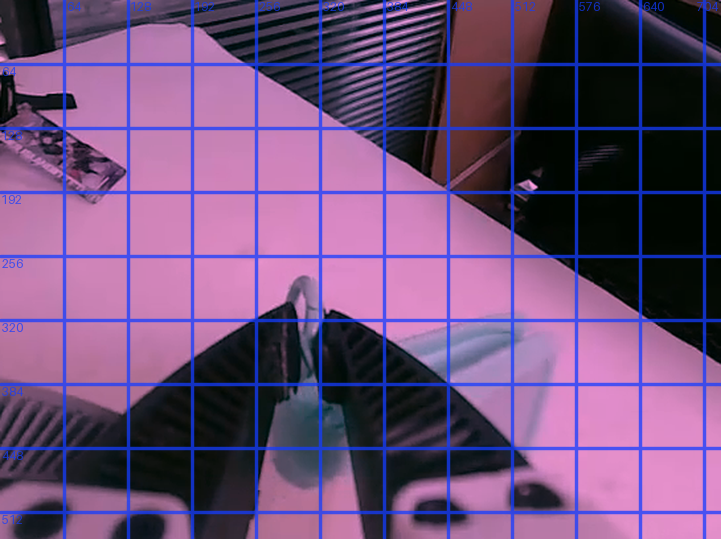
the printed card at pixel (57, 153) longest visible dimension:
4.1 inches
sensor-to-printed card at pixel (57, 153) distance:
20.4 inches
